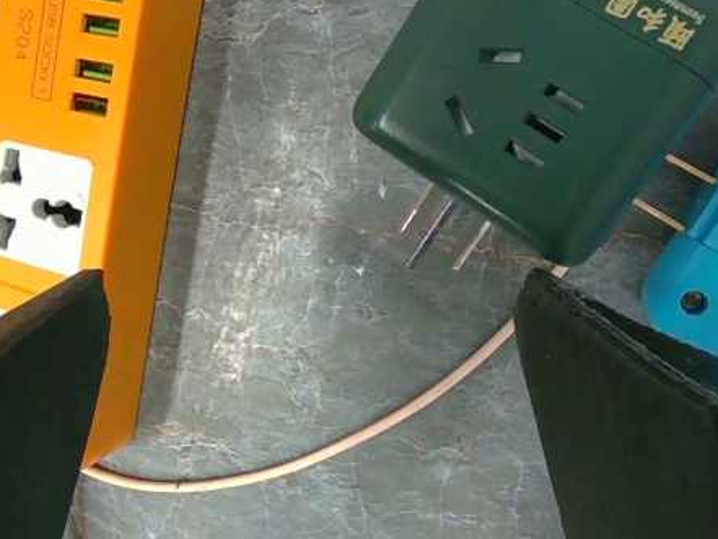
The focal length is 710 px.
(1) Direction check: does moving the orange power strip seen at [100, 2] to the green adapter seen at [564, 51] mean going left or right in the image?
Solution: right
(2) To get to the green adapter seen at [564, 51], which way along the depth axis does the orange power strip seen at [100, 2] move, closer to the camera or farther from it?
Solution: closer
